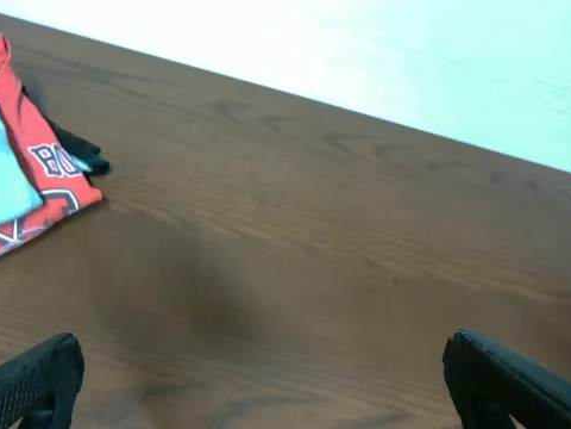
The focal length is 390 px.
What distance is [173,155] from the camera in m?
0.540

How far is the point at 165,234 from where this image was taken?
46.1cm

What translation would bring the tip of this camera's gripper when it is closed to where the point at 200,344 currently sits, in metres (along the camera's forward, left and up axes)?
(0.298, 0.082, -0.100)

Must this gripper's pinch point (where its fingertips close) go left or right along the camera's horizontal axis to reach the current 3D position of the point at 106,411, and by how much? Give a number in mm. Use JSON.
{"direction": "left", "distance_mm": 153}

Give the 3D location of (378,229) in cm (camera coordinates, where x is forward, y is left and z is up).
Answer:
(57.2, -13.5, -2.2)

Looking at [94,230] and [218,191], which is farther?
[218,191]

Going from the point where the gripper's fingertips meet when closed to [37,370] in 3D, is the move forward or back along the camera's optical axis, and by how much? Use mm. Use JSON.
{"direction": "back", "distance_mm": 21}

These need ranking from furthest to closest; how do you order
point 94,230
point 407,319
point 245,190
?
point 245,190
point 407,319
point 94,230

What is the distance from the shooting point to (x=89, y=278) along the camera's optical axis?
399 millimetres

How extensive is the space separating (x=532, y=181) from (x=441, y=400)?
0.535 meters

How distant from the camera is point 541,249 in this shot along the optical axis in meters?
0.657

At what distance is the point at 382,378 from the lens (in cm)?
43.3

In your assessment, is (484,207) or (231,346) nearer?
(231,346)

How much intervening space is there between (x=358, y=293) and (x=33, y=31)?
26.14 inches

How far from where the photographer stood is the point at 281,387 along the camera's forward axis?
0.393 m

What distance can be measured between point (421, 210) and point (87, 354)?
507 millimetres

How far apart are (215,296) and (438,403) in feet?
0.900

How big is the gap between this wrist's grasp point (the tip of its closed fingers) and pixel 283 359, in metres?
0.339

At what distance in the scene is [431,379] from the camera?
1.476 feet

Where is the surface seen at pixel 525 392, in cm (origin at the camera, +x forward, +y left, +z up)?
(7.0, -4.3, -3.2)

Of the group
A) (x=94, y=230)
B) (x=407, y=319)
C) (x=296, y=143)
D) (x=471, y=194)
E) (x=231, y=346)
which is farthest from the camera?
(x=471, y=194)

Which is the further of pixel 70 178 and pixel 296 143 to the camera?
pixel 296 143

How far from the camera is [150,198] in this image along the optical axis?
0.484m

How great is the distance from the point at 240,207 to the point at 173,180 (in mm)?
98

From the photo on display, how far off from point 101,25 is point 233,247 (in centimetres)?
46.1

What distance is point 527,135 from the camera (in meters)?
0.775

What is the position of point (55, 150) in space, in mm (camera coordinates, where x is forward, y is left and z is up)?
(411, 255, 70)
